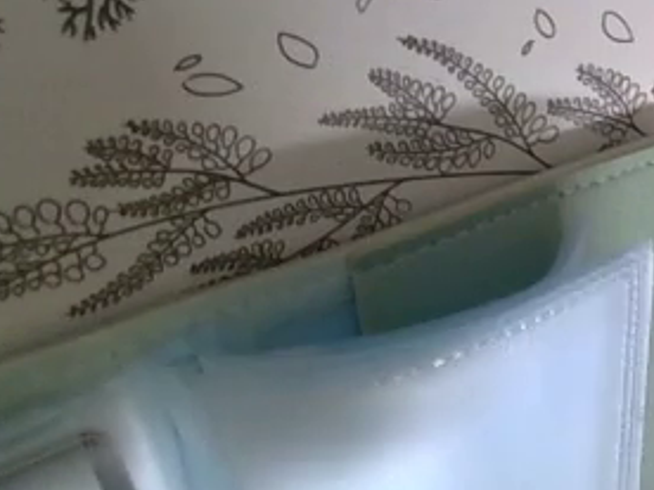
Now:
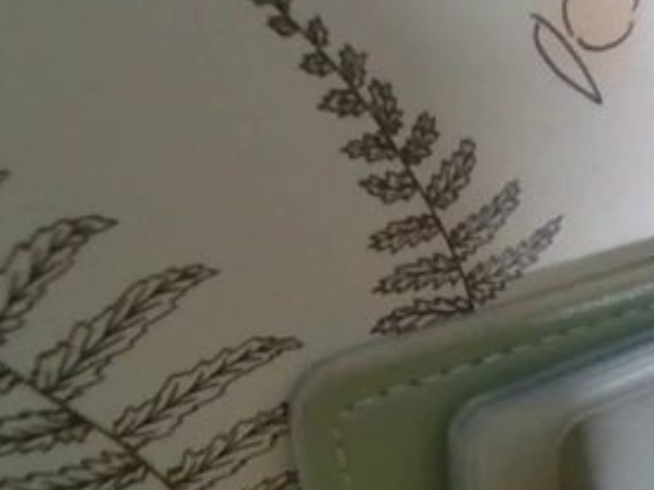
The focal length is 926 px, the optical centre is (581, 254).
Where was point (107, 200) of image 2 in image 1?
out of view
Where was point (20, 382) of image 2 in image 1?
out of view
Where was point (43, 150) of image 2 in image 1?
out of view
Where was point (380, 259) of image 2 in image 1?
out of view
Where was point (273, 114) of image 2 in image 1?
out of view
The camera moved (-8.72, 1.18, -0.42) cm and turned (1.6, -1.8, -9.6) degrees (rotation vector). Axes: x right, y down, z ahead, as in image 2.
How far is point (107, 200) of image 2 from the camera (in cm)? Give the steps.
Same point in image 1: out of view, so can't triangulate
Estimated depth ≈ 6.0 cm
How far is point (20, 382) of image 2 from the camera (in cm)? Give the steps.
Same point in image 1: out of view, so can't triangulate
Estimated depth ≈ 6.3 cm
